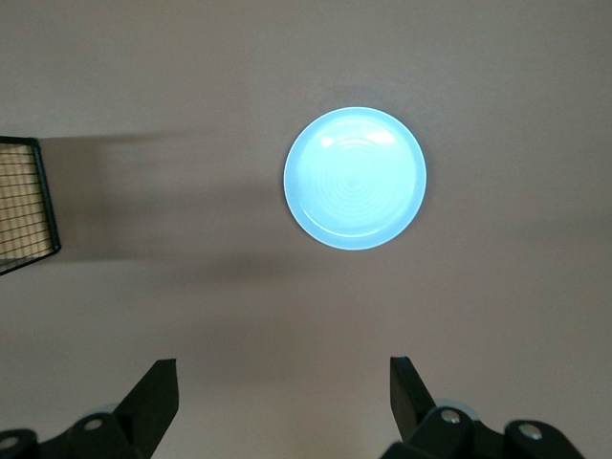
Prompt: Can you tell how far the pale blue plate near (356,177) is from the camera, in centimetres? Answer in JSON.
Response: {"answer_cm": 49.1}

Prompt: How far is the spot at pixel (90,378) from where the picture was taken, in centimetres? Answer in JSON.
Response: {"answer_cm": 57.0}

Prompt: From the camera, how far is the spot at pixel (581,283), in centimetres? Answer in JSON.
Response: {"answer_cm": 52.1}

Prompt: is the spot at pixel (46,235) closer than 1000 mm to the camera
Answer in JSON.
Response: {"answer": true}

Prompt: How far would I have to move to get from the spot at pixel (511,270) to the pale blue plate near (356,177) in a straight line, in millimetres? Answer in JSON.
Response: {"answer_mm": 258}

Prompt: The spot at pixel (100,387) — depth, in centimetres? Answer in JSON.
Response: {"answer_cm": 57.3}

